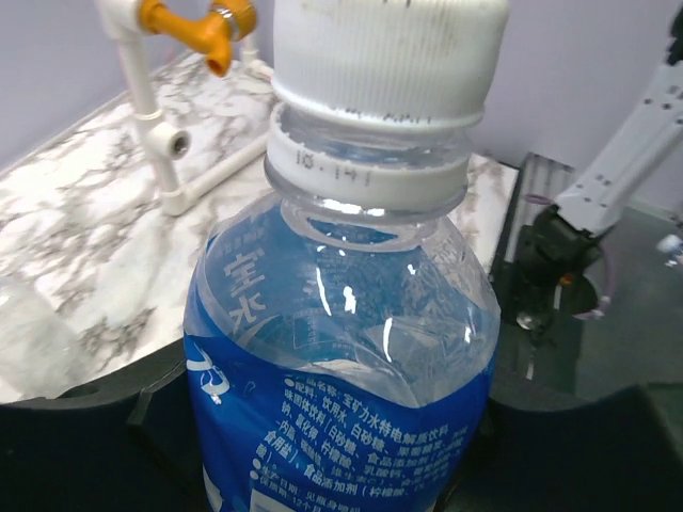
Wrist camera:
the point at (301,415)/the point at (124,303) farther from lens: the point at (124,303)
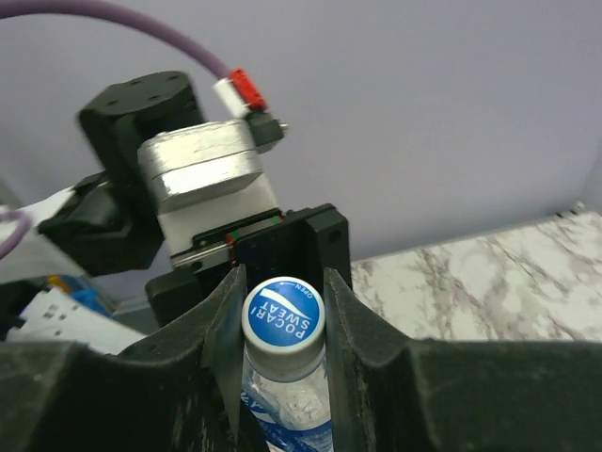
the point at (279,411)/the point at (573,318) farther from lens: the point at (573,318)
